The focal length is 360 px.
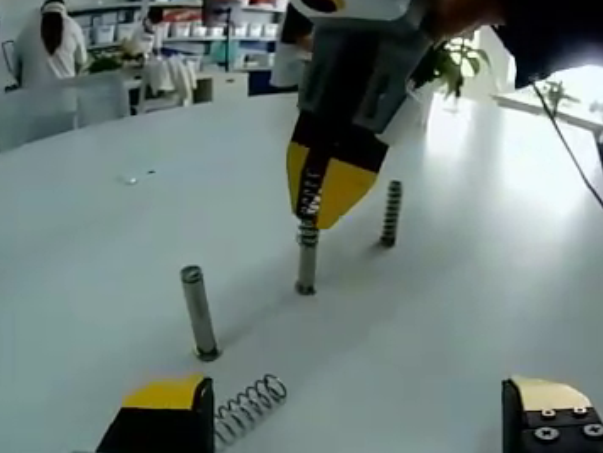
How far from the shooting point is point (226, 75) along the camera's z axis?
2.835m

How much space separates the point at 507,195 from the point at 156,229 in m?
0.468

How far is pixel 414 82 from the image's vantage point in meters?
0.180

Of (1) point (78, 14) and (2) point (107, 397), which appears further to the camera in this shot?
(1) point (78, 14)

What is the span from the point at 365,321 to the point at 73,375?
197 millimetres

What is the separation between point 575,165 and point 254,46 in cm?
423.5

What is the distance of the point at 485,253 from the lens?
318mm

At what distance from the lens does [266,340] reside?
218 millimetres

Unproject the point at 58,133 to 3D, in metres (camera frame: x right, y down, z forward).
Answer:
(-0.728, -0.270, 0.857)

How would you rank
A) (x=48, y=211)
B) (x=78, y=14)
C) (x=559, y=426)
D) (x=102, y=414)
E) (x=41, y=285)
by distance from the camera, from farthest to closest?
(x=78, y=14) → (x=48, y=211) → (x=41, y=285) → (x=102, y=414) → (x=559, y=426)

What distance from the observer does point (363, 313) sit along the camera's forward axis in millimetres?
244

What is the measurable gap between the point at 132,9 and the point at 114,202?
418.6cm

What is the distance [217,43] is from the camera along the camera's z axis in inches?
144.67

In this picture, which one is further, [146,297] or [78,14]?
[78,14]

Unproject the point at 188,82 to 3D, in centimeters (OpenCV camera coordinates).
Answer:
(-85.5, -105.8, 241.6)

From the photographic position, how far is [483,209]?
41.4cm

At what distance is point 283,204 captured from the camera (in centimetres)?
41.0

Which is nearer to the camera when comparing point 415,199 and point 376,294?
point 376,294

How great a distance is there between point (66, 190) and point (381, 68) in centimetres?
47.2

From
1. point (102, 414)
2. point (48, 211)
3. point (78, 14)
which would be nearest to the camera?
point (102, 414)

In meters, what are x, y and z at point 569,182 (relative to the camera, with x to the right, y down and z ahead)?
(0.529, -0.089, 0.561)

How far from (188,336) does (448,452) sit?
0.552 feet

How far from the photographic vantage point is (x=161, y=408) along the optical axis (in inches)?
3.43
